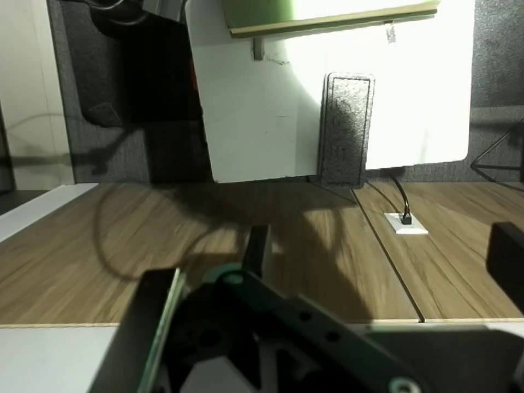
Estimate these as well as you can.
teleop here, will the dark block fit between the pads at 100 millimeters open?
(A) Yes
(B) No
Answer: A
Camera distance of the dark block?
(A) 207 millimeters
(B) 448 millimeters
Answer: B
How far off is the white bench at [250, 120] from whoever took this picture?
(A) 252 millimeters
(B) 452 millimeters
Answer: B
